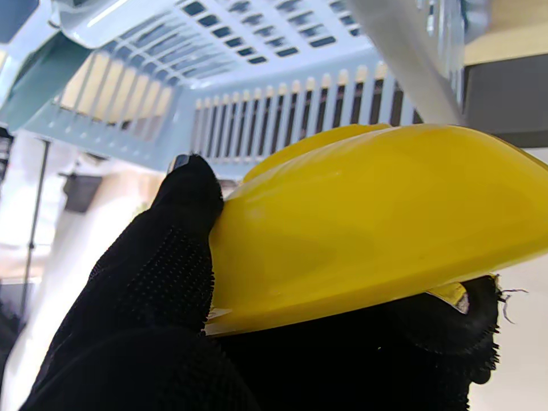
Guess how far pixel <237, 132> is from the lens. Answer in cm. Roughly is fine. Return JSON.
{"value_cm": 44}

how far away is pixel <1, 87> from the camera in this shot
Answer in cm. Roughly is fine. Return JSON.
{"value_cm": 25}

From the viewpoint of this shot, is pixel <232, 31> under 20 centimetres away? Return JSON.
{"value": false}

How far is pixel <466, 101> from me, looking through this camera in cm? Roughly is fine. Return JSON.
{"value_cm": 47}

